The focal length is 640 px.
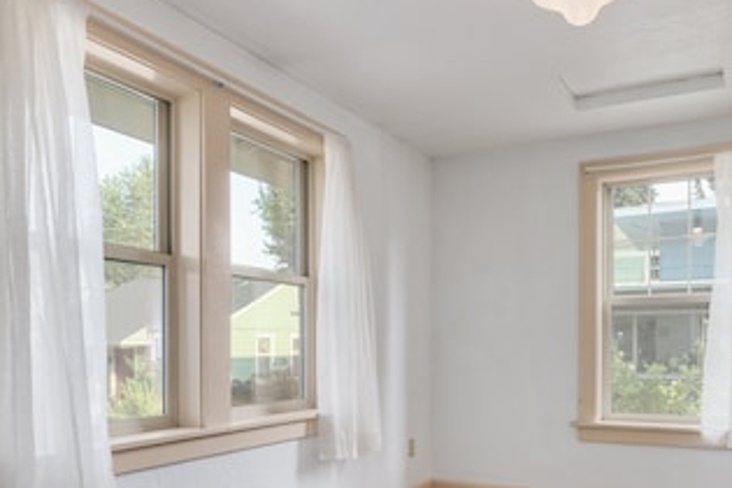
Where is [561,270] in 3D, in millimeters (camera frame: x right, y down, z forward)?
(1261, 183, 4072)

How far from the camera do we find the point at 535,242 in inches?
165

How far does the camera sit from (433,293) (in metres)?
4.51

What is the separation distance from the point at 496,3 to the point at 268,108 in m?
1.15

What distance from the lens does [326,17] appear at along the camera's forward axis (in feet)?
9.03

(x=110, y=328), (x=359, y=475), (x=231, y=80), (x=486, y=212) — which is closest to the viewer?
(x=110, y=328)

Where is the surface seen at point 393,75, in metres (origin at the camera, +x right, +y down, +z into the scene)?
(0.15, -0.82, 3.30)

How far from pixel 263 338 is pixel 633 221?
94.3 inches

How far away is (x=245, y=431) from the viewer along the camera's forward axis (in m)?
2.79

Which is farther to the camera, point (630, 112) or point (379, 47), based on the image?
point (630, 112)

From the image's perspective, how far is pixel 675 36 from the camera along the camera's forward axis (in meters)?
2.84

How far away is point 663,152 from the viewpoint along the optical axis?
3.82 m

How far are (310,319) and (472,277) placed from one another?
1.38 meters

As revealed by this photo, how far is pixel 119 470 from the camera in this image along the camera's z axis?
7.25ft

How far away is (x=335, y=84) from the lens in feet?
11.3

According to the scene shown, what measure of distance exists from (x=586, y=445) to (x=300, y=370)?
1.86 m

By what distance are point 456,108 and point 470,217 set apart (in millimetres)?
959

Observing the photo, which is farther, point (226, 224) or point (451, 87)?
point (451, 87)

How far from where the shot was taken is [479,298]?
14.2 feet

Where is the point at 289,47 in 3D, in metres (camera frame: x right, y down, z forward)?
(-0.33, -0.86, 3.03)

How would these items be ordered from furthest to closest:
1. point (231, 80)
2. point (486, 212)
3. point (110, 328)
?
point (486, 212) > point (231, 80) > point (110, 328)

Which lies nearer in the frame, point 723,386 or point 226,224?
point 226,224

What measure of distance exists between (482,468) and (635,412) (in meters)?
1.06
